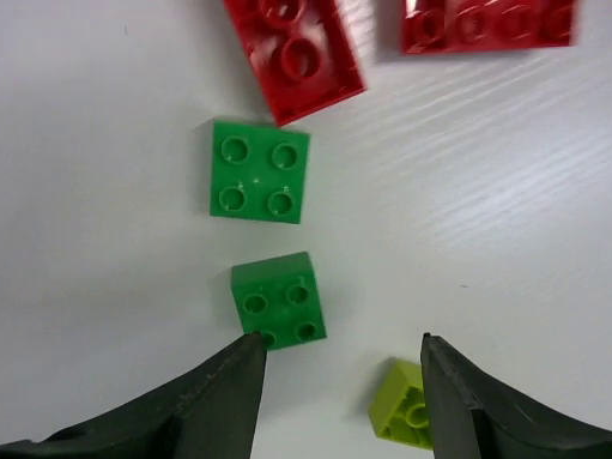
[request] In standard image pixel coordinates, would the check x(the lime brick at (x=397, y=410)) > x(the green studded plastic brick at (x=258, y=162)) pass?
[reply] yes
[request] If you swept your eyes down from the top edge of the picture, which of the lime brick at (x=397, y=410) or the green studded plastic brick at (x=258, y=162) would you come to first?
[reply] the green studded plastic brick
